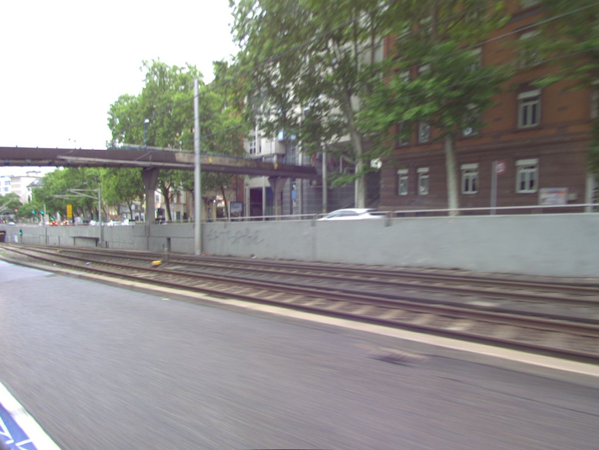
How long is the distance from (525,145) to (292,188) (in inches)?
1004

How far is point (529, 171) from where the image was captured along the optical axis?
894 inches

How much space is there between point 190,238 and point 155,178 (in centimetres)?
699

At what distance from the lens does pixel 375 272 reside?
12381 millimetres

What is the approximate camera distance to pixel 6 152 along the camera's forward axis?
20.5 m

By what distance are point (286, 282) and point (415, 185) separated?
66.8ft

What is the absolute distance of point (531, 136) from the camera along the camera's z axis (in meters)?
22.3

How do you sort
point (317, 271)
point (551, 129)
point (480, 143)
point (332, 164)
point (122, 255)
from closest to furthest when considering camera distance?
point (317, 271), point (551, 129), point (480, 143), point (122, 255), point (332, 164)

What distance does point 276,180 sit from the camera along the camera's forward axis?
34837 millimetres

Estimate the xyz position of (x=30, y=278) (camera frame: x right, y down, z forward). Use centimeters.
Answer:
(-991, 193, 1352)

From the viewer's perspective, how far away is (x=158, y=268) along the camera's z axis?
1703cm

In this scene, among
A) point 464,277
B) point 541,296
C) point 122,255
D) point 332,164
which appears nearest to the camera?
point 541,296

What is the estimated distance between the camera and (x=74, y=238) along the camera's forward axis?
4765 centimetres

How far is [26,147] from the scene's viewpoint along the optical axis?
2153 centimetres

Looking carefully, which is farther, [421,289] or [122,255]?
[122,255]

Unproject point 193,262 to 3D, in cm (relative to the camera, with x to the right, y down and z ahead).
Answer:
(-534, 182, 1869)

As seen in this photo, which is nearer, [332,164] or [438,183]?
[438,183]

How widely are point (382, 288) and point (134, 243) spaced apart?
24924 mm

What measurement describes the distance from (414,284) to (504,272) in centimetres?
349

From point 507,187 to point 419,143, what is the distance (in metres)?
6.97

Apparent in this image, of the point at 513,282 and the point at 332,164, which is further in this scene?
the point at 332,164

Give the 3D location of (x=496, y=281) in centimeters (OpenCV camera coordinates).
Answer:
(479, 134, 925)

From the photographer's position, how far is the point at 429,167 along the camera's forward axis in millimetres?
27358
